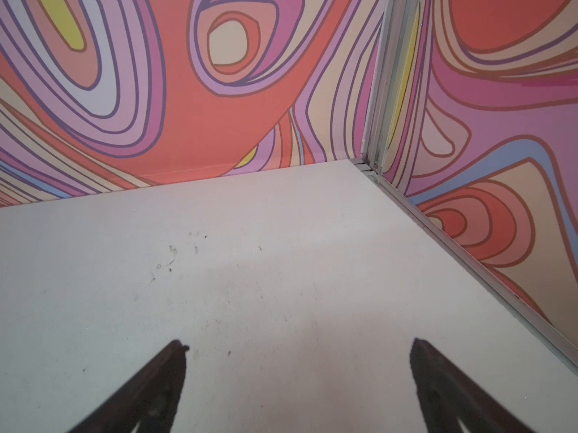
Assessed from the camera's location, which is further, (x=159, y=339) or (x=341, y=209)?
(x=341, y=209)

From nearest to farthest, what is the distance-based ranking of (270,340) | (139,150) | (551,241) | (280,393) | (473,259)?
(280,393) < (270,340) < (551,241) < (473,259) < (139,150)

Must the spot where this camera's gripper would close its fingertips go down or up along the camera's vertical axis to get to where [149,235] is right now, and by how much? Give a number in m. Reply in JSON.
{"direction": "up", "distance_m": 0.028}

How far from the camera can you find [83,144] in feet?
1.239

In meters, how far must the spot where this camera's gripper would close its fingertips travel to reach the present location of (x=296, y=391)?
0.102

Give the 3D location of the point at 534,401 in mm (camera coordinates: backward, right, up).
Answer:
(-164, 170, -119)

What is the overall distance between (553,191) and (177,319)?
37.3cm

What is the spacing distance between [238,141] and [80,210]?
24.9 centimetres

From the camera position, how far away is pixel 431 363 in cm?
8.0

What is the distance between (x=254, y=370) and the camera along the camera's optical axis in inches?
7.23

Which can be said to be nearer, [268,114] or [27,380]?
[27,380]

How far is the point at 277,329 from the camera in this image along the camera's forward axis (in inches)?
8.18

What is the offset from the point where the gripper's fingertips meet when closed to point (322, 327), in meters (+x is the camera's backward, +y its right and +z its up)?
(-0.114, 0.028, -0.039)

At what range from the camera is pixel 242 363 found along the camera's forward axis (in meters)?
0.187

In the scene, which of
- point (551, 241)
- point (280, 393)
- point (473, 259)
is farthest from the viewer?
point (473, 259)

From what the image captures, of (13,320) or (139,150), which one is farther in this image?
(139,150)

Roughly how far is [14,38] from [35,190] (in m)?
0.200

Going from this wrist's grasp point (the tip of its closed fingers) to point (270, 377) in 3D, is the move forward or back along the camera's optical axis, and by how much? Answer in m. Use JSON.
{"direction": "forward", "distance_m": 0.085}

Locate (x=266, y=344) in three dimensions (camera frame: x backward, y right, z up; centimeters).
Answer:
(-19.9, -1.8, -9.7)

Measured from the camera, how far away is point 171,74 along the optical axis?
360 millimetres

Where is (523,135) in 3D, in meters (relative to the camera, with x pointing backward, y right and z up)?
(-0.248, 0.246, 0.080)

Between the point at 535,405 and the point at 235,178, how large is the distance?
0.402m

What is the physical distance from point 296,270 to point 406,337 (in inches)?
4.50

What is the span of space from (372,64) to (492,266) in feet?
1.138

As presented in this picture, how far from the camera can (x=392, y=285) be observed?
24.0 centimetres

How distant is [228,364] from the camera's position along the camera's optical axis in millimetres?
187

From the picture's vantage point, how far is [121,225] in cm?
32.3
